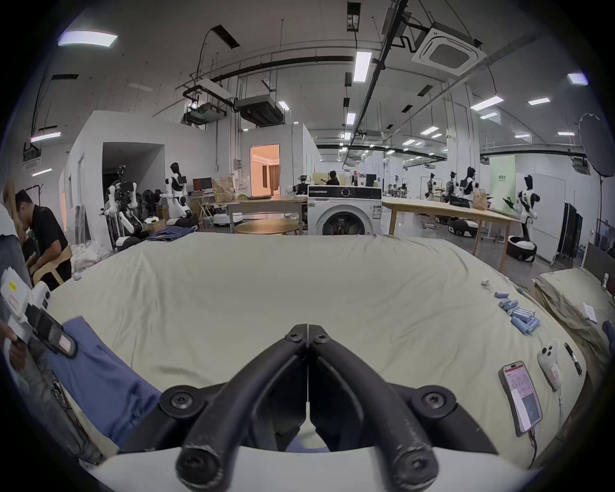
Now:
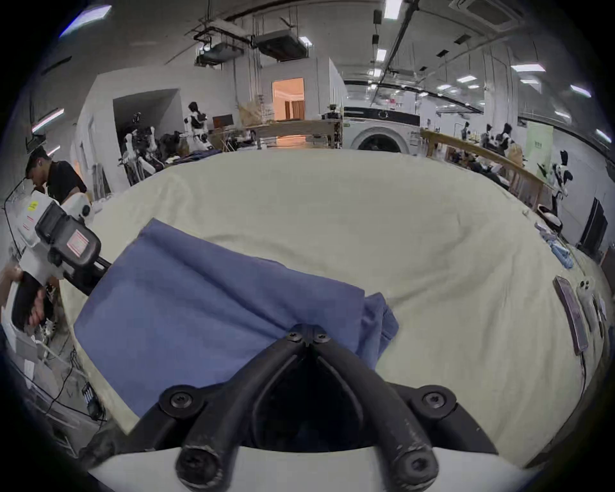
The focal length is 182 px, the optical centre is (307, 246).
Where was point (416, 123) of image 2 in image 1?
[378, 196]
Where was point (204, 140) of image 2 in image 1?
[182, 203]
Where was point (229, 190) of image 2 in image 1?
[190, 308]
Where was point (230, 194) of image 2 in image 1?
[190, 314]
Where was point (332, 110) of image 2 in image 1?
[303, 181]
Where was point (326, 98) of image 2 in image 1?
[299, 164]
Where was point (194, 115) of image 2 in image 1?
[175, 177]
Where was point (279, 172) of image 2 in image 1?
[235, 285]
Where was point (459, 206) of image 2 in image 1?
[400, 317]
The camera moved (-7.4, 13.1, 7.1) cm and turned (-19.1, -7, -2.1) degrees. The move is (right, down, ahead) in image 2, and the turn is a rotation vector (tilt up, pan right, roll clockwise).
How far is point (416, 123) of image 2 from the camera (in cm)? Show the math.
Same point in image 1: (378, 196)
Lens distortion: too large to triangulate
Estimated depth ≈ 96.5 cm
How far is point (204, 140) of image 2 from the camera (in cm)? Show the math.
Same point in image 1: (182, 203)
Lens distortion: too large to triangulate
Estimated depth ≈ 297.5 cm
